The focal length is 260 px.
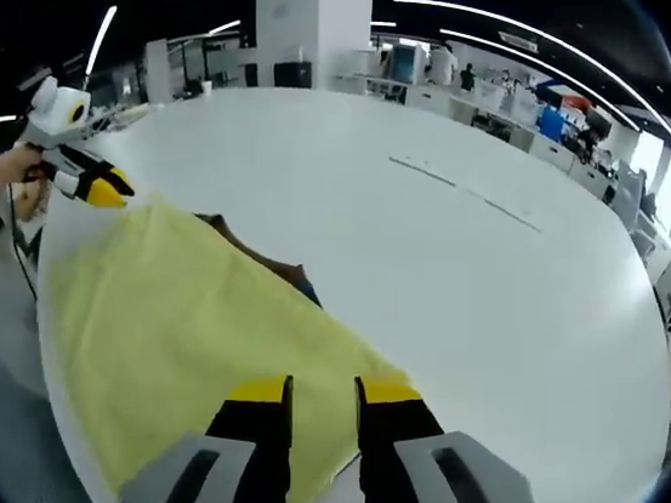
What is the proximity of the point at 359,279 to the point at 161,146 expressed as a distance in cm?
61.2

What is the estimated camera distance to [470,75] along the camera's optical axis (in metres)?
3.999

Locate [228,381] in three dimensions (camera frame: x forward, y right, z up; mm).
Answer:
(143, -70, -85)

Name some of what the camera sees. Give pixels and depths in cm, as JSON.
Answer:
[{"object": "garment", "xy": [172, 326], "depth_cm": 16.3}, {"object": "brown template", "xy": [260, 258], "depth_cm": 22.8}]

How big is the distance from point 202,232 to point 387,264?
0.192 m

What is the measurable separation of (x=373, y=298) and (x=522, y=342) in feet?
0.477

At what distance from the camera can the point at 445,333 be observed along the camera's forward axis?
0.182m

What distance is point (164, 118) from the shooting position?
0.796m

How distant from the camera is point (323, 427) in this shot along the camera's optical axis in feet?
0.407

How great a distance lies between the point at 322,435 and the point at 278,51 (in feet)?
11.009

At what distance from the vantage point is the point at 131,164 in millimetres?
433

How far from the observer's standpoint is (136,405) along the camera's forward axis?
0.114m

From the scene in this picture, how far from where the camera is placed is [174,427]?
112 mm

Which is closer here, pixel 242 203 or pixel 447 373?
pixel 447 373

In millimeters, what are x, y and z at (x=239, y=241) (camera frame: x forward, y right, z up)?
(244, -95, 10)

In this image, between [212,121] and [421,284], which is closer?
[421,284]

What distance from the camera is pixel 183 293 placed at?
0.616ft

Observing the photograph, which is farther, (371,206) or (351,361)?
(371,206)
